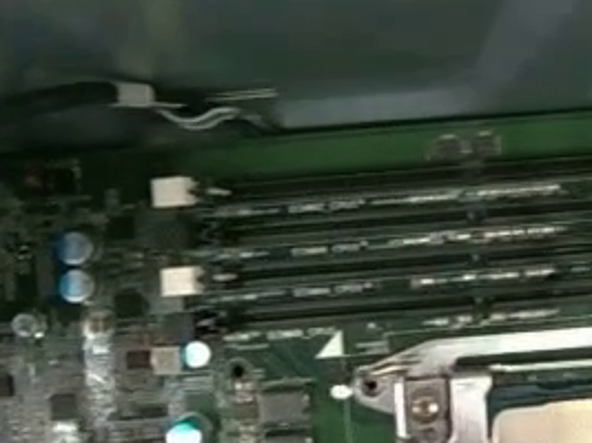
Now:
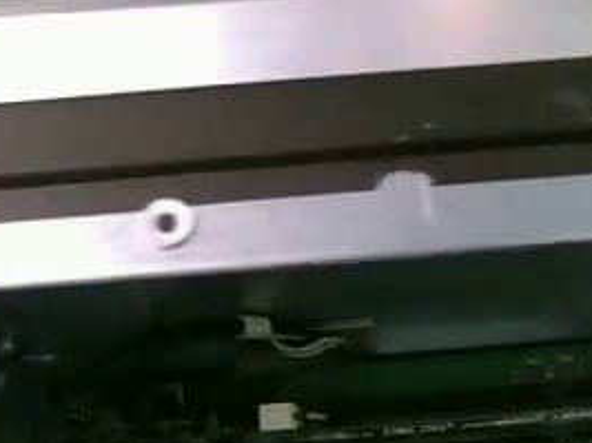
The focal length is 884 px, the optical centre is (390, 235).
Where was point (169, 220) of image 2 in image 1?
out of view
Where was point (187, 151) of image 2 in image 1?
out of view
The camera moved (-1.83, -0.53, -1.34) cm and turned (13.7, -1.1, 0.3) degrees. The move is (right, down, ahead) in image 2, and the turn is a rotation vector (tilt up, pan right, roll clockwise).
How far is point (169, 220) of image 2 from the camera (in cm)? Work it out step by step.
Same point in image 1: out of view, so can't triangulate
Depth ≈ 8.5 cm
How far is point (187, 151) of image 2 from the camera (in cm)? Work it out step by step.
Same point in image 1: out of view, so can't triangulate
Depth ≈ 8.5 cm
